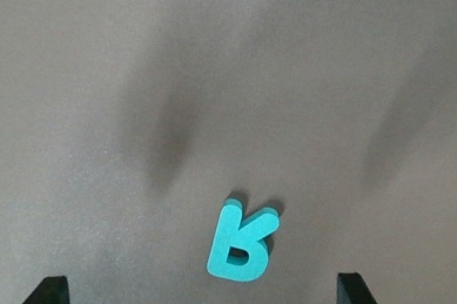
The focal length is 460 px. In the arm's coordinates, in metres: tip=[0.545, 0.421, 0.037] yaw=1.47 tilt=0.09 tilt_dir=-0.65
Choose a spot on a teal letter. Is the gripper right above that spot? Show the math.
Teal letter: at (235, 234)
Spot straight below the gripper: (211, 237)
Gap right in the image ≈ 0.010 m
Gap up in the image ≈ 0.002 m
Image right, in the arm's axes = (cos(yaw), sin(yaw)) = (cos(1.47), sin(1.47)) = (0.101, 0.995)
Image up, in the arm's axes = (-sin(yaw), cos(yaw)) = (-0.995, 0.101)
Move = gap right × image right + gap up × image up = 0.010 × (0.101, 0.995) + 0.002 × (-0.995, 0.101) = (-0.001, 0.010) m
Goal = tip + move = (0.545, 0.421) + (-0.001, 0.010) = (0.544, 0.431) m
Distance to move = √((-0.001)² + 0.010²) = 0.010 m
Lined up (within 0.02 m)? 0.010 < 0.02, so yes
